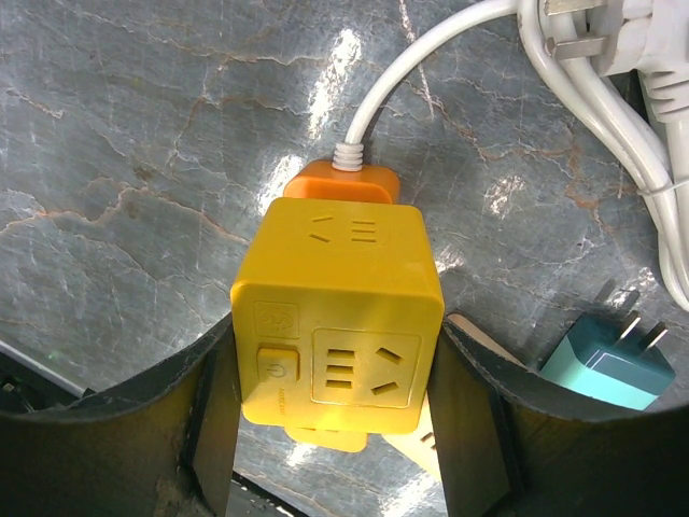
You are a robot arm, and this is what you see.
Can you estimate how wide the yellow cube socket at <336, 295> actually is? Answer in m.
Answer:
0.06 m
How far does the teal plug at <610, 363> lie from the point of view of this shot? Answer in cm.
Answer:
19 cm
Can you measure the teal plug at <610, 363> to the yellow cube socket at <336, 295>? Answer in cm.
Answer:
15 cm
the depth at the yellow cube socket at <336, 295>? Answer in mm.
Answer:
113 mm
